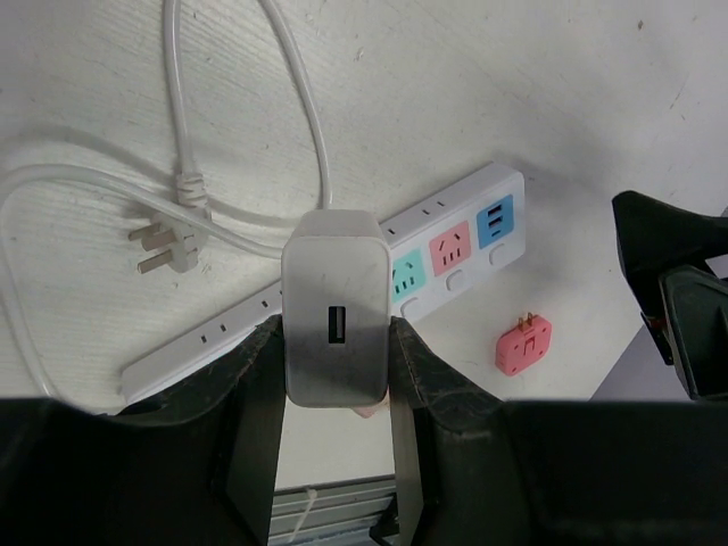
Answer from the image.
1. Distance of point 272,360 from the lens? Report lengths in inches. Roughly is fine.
The camera is 4 inches from point 272,360.
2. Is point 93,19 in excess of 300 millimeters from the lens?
Nope.
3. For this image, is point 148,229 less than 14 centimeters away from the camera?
Nope.
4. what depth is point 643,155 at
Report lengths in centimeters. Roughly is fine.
Roughly 44 centimeters from the viewpoint.
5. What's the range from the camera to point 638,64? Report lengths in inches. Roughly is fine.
It's roughly 15 inches from the lens.
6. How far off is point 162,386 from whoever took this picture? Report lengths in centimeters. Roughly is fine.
Approximately 26 centimeters.
